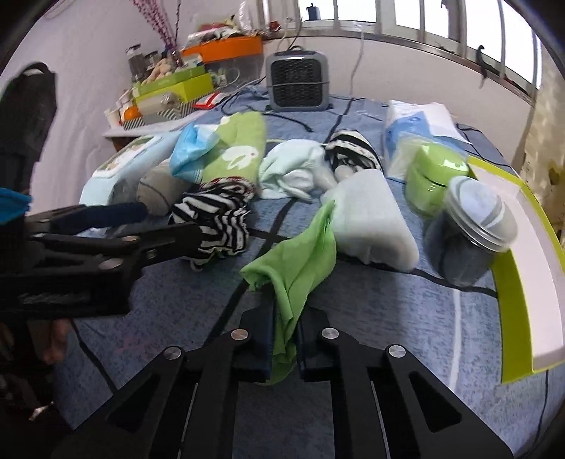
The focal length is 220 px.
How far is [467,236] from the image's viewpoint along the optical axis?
0.100m

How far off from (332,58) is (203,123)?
1.674ft

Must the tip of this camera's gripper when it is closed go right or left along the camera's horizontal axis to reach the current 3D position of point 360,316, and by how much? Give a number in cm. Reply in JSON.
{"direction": "right", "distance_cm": 4.8}

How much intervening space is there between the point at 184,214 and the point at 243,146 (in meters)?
0.097

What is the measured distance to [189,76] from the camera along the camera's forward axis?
1.613 ft

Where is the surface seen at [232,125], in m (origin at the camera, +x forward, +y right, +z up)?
(0.210, -0.052, 0.122)

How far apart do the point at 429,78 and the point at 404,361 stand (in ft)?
2.422

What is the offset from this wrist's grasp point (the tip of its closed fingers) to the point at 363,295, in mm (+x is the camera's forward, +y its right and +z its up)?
(1, 53, -1)

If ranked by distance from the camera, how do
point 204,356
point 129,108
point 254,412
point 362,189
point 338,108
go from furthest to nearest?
point 129,108, point 338,108, point 362,189, point 254,412, point 204,356

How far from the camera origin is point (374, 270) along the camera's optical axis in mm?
141

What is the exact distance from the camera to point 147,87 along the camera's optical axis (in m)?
0.492

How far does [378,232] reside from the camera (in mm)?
112

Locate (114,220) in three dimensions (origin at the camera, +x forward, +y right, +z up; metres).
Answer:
(0.142, -0.138, 0.014)

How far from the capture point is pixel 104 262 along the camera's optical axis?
0.199 feet

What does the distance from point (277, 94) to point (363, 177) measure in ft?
1.056

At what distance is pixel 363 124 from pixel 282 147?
0.742 feet

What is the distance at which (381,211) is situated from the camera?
0.372 feet

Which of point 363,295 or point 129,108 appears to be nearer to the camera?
point 363,295

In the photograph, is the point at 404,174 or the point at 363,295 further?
the point at 404,174

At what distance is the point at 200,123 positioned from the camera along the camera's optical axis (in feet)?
1.218

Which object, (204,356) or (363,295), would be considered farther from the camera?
(363,295)

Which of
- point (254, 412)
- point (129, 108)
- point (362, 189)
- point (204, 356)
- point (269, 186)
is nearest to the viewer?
point (204, 356)

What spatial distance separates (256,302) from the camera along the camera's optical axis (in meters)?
0.135

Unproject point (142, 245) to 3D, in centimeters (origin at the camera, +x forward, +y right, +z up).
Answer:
(8.5, -6.3, -0.4)

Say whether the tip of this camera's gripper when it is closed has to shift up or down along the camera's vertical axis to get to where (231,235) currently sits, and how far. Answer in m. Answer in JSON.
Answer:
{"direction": "up", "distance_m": 0.038}

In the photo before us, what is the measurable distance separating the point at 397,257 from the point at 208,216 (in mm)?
128

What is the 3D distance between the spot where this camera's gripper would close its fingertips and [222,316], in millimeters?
41
